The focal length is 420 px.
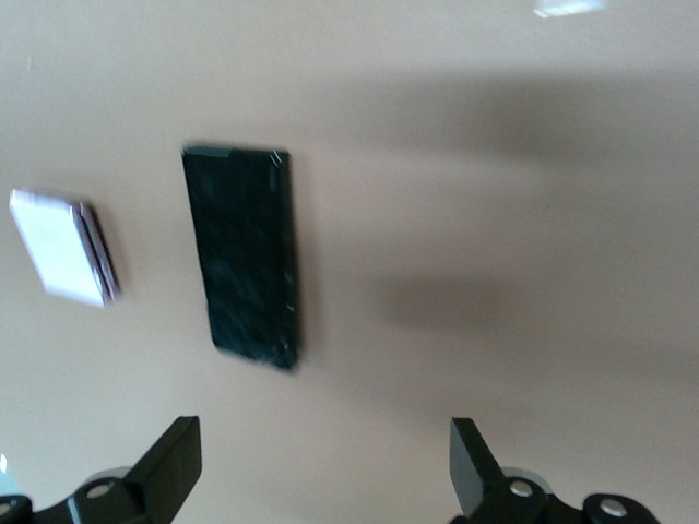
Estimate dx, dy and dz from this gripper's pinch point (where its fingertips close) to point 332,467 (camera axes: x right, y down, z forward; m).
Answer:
(-0.007, 0.105, 0.187)

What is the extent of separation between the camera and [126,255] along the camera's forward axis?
0.333 metres

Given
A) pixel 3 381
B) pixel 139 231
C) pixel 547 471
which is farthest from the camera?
pixel 3 381

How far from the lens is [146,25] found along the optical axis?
0.236 meters

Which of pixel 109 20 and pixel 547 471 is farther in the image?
pixel 547 471

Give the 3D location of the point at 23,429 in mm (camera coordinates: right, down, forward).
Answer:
(-447, 221, 570)

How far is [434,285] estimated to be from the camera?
0.240 meters

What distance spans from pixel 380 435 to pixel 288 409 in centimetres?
7.8

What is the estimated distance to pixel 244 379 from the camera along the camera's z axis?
1.127 ft

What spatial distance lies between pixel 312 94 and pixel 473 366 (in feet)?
0.587

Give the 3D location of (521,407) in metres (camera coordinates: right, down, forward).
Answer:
(0.102, 0.085, 0.254)

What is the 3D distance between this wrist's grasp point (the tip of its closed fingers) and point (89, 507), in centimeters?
8.4

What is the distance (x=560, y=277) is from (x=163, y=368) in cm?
33.6

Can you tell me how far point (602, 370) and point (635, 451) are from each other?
5.8 centimetres

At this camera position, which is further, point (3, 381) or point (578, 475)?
point (3, 381)

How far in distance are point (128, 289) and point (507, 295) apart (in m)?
0.297

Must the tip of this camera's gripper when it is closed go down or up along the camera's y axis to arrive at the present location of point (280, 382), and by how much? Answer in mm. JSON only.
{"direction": "down", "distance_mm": 28}

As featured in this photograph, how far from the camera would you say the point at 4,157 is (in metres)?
0.336

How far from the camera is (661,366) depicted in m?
0.211

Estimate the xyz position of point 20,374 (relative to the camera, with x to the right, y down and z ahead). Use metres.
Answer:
(-0.399, 0.130, 0.503)

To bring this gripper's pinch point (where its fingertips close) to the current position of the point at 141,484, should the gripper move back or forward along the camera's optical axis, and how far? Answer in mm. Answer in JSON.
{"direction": "back", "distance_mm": 51}

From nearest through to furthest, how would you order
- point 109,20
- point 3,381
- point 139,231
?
point 109,20
point 139,231
point 3,381

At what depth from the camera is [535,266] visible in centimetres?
21.4

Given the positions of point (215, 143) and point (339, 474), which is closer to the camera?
point (215, 143)

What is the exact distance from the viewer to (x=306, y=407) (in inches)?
12.98

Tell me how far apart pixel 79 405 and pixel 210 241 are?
1.123 ft

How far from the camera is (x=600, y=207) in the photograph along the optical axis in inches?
7.50
